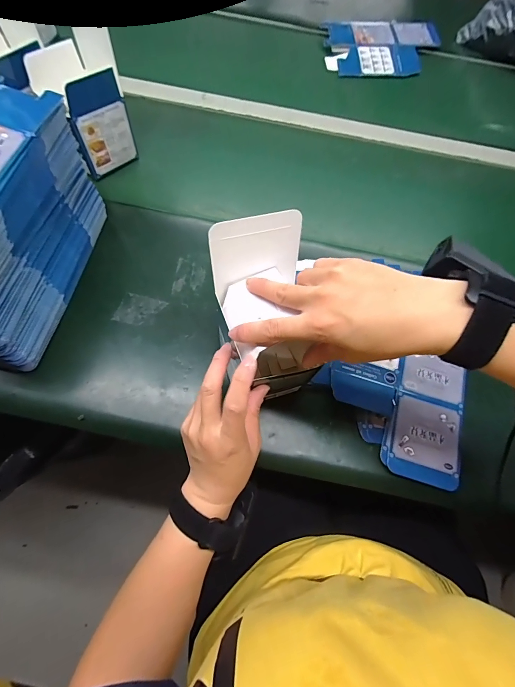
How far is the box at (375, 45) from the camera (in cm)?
65.8
